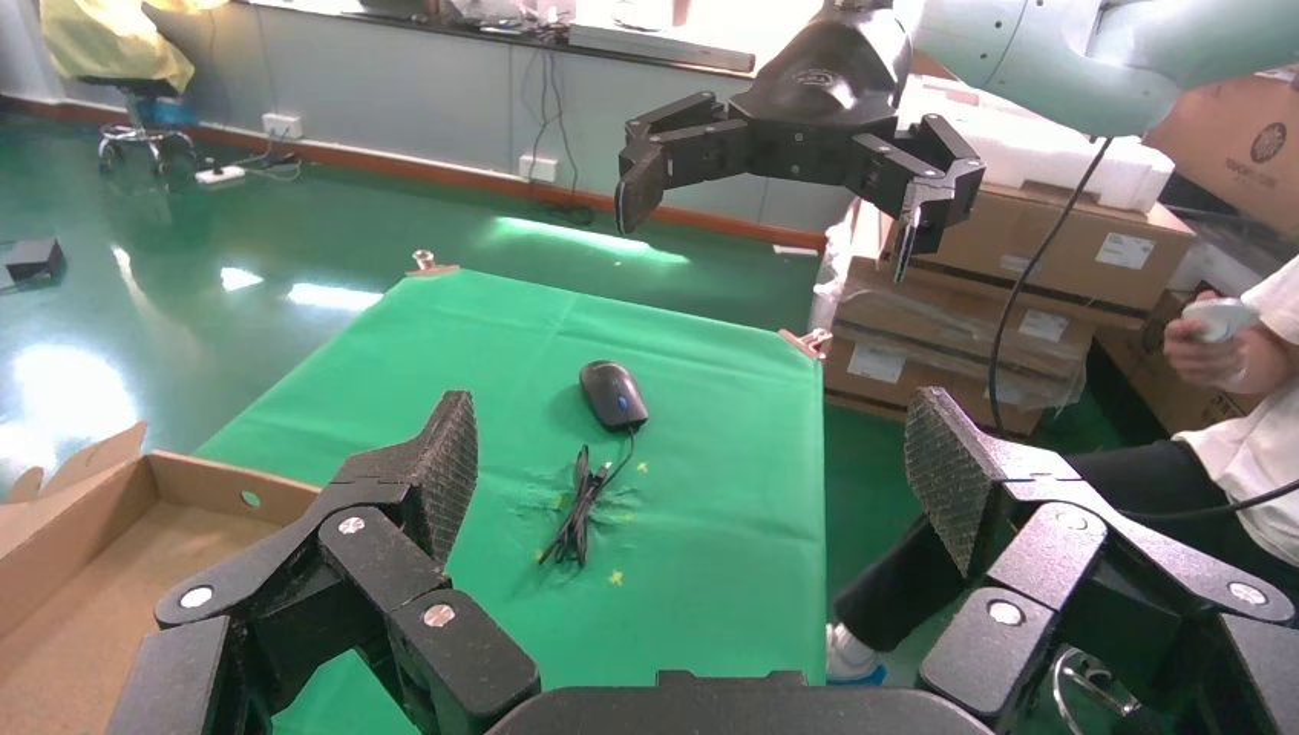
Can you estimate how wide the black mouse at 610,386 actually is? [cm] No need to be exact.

6

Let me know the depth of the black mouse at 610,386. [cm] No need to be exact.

74

